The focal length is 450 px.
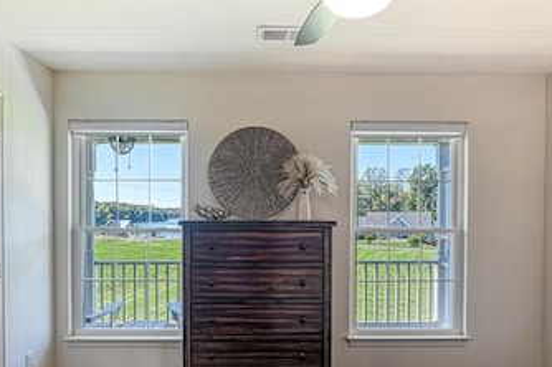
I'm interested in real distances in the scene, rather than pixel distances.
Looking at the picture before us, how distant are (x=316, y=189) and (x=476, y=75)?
156 cm

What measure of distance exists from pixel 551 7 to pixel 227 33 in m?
1.78

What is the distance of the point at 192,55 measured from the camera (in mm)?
3192

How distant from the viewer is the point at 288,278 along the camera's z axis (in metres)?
3.06

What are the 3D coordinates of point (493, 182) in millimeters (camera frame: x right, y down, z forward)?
(1702, 8, 3610)

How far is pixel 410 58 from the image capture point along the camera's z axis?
3.28m

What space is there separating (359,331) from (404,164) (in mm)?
1381

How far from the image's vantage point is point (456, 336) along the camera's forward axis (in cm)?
352

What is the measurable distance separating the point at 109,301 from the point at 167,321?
19.7 inches

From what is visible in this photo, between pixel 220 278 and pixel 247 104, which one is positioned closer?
pixel 220 278

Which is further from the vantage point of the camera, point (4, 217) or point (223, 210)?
point (223, 210)

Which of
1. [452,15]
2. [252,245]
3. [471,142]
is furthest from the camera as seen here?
[471,142]

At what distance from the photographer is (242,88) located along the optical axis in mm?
3588

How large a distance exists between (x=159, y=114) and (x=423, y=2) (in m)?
2.06

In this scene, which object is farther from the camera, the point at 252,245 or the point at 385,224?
the point at 385,224

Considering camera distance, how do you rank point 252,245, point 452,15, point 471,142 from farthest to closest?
point 471,142 → point 252,245 → point 452,15

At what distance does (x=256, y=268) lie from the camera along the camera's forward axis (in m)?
3.06

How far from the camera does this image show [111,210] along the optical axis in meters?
3.63

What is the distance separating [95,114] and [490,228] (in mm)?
3229

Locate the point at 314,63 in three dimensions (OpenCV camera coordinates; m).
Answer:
(0.28, -0.86, 3.39)

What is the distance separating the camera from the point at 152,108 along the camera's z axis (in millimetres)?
3575

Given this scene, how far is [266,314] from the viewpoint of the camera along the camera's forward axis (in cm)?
304

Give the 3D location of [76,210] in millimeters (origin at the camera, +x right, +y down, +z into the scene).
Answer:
(-1597, 229, 3578)
